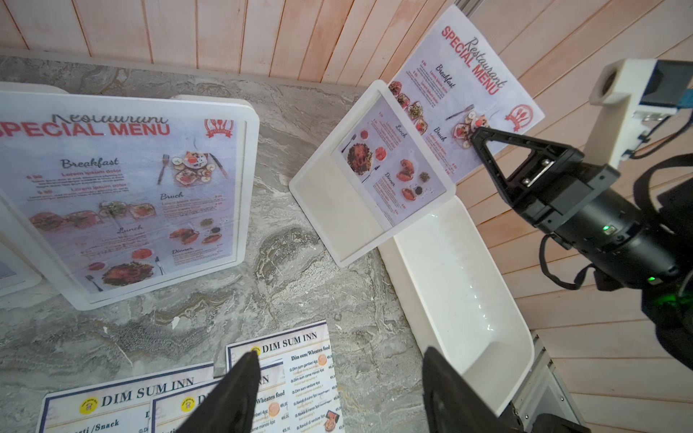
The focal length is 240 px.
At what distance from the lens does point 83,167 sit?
0.519ft

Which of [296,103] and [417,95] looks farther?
[296,103]

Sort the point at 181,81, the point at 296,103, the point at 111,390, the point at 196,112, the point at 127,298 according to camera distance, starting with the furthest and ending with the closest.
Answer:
the point at 296,103 → the point at 181,81 → the point at 127,298 → the point at 111,390 → the point at 196,112

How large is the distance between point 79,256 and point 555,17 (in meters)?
0.794

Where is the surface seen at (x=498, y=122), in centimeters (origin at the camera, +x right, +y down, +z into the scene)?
(16.2, -9.5, 24.9)

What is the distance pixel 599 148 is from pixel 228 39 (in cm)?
53.8

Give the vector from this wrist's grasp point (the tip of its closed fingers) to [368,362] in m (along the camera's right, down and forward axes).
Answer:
(0.044, 0.153, 0.280)

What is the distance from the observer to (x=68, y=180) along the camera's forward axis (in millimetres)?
158

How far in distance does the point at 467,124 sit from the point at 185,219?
30.2 cm

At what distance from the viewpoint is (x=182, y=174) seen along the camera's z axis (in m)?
0.196

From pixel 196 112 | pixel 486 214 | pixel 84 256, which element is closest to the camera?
pixel 196 112

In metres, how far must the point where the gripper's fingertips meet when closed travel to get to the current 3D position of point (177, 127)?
0.175

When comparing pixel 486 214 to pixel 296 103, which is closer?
pixel 296 103

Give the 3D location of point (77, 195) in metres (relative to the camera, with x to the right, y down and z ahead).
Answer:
(-0.182, -0.017, 0.168)

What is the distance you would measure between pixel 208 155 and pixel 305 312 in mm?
245

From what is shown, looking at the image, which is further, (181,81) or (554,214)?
(181,81)

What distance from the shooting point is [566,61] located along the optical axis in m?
0.471

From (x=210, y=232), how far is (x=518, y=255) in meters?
0.684

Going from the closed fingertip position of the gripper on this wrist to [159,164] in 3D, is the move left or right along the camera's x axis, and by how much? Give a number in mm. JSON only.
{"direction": "left", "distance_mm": 135}

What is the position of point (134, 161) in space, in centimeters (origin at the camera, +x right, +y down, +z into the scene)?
(-14.5, -3.9, 17.1)

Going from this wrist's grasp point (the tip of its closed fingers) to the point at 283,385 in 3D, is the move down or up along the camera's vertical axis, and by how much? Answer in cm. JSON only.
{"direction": "down", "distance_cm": 14.6}

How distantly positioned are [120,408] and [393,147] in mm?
388

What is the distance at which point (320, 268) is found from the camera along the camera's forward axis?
15.57 inches

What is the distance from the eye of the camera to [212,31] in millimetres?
409

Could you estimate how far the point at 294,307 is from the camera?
353mm

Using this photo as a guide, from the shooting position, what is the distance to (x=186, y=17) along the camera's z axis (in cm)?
37.9

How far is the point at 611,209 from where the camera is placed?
210 millimetres
